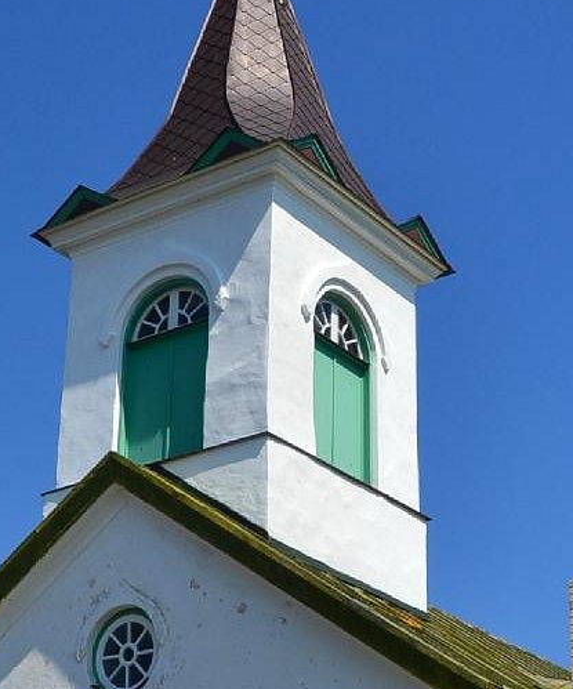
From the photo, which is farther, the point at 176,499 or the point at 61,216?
the point at 61,216

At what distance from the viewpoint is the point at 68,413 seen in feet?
63.2

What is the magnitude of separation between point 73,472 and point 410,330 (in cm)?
459

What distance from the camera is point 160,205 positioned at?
19486 mm

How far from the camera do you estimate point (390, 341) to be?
20003 millimetres

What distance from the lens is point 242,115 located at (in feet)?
66.2

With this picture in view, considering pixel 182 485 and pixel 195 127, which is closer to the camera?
pixel 182 485

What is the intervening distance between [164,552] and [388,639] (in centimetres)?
313

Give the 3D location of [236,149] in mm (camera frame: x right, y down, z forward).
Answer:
(-558, -2202, 19013)

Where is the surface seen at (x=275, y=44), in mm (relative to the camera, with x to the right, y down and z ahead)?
(-132, -3831, 21543)

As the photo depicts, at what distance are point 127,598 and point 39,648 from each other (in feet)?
4.06

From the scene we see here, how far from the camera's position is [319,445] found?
728 inches

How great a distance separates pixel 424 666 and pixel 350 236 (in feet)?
24.5

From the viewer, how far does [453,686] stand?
1323 cm

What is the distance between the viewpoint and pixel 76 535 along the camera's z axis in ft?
55.3

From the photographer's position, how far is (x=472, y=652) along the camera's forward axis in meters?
17.0

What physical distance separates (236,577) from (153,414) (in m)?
3.90

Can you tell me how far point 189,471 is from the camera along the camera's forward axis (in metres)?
17.9

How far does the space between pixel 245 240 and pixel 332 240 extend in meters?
1.33

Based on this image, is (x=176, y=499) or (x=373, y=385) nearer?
(x=176, y=499)

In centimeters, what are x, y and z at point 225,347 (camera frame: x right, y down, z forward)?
(-66, 3, 1821)
